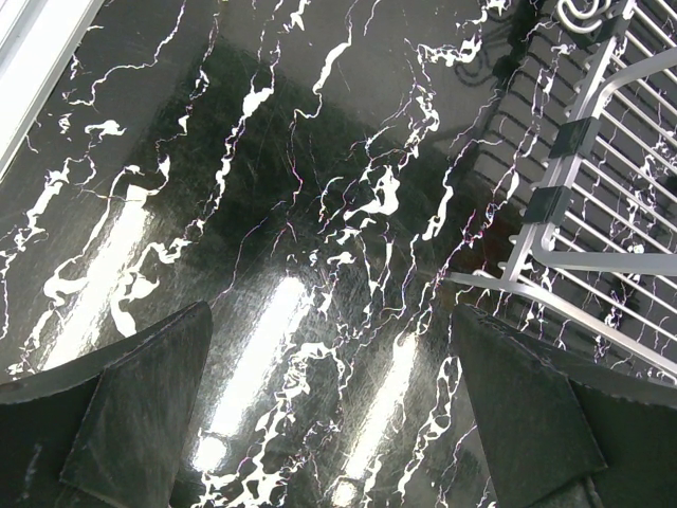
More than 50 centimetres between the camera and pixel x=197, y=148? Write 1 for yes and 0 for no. 0
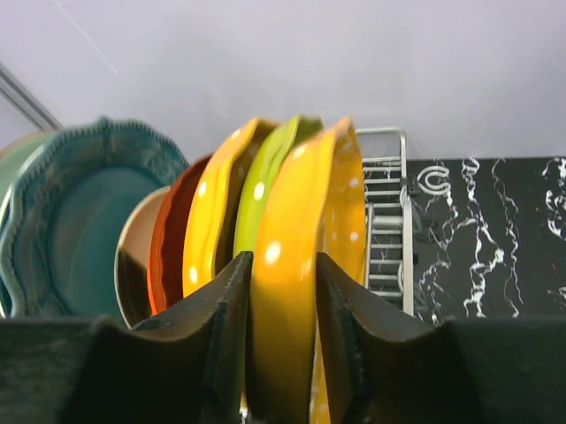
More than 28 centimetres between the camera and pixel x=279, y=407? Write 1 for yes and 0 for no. 0
